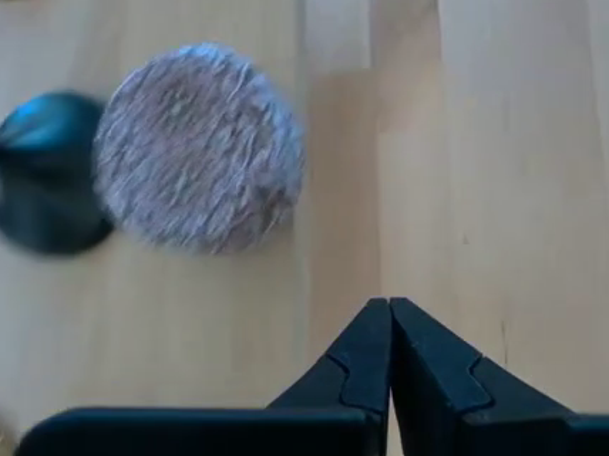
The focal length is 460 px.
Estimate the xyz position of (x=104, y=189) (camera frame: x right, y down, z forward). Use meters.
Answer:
(-0.061, -0.012, 0.146)

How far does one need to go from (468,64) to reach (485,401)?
29.1 cm

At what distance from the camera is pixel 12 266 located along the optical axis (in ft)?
0.66

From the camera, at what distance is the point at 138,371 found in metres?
0.17

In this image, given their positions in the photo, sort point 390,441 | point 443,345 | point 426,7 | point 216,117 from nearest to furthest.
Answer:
point 443,345 < point 216,117 < point 390,441 < point 426,7

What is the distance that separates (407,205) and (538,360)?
0.12 metres

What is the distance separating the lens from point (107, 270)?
0.19 m

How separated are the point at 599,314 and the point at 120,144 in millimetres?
267

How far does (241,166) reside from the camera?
131mm

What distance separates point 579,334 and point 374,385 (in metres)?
0.25

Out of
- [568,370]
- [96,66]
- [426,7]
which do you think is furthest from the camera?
[426,7]

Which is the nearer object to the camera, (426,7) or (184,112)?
(184,112)

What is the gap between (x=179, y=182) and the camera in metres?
0.14

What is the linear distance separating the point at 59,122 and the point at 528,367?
27.2 centimetres

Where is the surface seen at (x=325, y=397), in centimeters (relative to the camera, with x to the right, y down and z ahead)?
(0.3, 2.2, 6.1)

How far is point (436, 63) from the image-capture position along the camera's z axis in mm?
309

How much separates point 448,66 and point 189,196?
23.7 cm

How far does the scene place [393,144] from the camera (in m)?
0.31

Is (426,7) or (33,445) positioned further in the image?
(426,7)

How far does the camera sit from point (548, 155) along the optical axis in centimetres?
27.8

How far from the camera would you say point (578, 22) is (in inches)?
11.15

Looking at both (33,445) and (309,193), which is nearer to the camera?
(33,445)

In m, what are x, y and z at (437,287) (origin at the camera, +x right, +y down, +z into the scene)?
(0.085, 0.038, 0.288)
